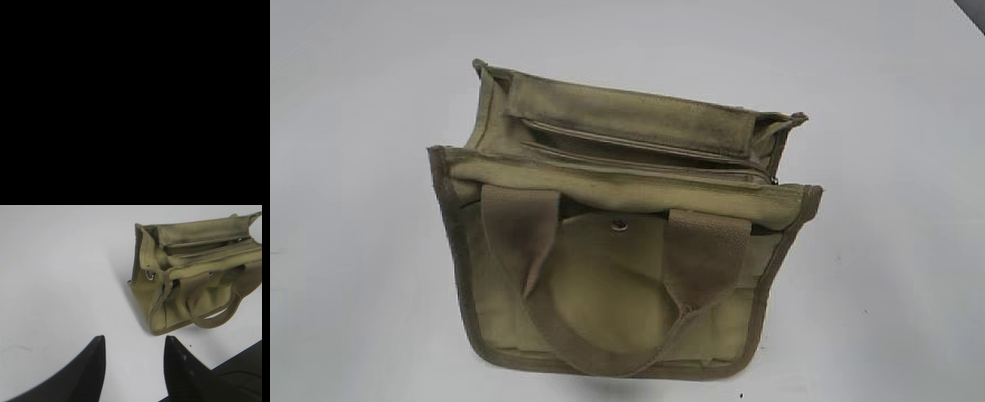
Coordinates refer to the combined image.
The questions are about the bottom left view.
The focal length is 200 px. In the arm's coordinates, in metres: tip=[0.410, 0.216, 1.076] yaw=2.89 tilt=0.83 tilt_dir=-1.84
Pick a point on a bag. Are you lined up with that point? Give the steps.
Bag: pixel (192, 287)
Spot straight below the gripper: (129, 384)
Error right in the picture ≈ 0.094 m
Error up in the picture ≈ 0.129 m
Picture right, in the arm's axes = (cos(yaw), sin(yaw)) = (cos(2.89), sin(2.89)) = (-0.969, 0.249)
Picture up, in the arm's axes = (-sin(yaw), cos(yaw)) = (-0.249, -0.969)
Move = error right × picture right + error up × picture up = 0.094 × (-0.969, 0.249) + 0.129 × (-0.249, -0.969) = (-0.123, -0.102) m
New position = tip + move = (0.410, 0.216) + (-0.123, -0.102) = (0.287, 0.114) m
Length of the move = √((-0.123)² + (-0.102)²) = 0.160 m
Lined up (within 0.02 m)? 0.160 ≥ 0.02, so no
